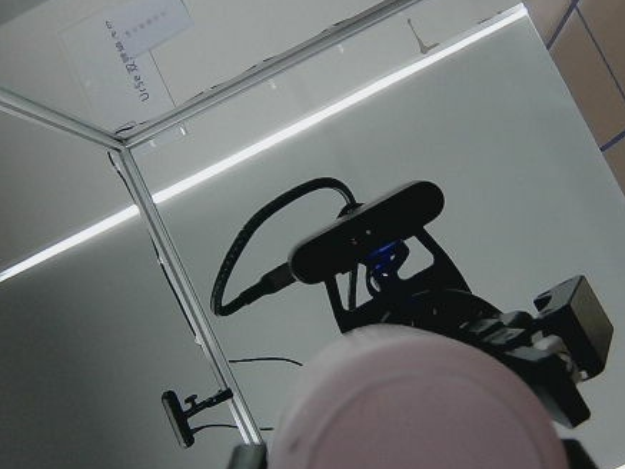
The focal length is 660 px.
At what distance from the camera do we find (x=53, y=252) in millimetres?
2472

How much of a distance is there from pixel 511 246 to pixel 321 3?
1.14m

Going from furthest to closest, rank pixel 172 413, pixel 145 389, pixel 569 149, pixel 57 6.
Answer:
pixel 57 6 → pixel 145 389 → pixel 569 149 → pixel 172 413

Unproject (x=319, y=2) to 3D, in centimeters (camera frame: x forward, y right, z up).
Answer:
(246.4, 2.7, 86.7)

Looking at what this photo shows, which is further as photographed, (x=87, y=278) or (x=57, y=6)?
(x=57, y=6)

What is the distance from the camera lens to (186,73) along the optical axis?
253.0 centimetres

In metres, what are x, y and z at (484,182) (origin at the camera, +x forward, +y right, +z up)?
(2.220, 0.585, 0.178)

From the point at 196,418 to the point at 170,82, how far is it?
1491 mm

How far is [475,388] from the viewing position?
13.6cm

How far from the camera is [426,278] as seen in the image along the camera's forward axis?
34.0cm

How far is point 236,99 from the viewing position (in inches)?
57.42

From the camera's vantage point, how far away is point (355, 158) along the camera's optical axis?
7.556 ft

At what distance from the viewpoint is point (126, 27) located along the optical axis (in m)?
2.58

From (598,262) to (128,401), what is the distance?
1703mm

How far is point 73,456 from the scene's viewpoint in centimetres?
243.3

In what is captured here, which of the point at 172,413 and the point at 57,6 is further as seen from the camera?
the point at 57,6

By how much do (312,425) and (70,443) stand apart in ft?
8.39

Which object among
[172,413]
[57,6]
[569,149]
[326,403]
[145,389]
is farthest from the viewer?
[57,6]

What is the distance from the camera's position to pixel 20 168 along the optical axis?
2.51 meters

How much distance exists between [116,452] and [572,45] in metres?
2.03

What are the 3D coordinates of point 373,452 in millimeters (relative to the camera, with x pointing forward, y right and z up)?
(134, 13, -44)

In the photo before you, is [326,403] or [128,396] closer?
[326,403]

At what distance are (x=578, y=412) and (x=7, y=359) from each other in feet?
8.52
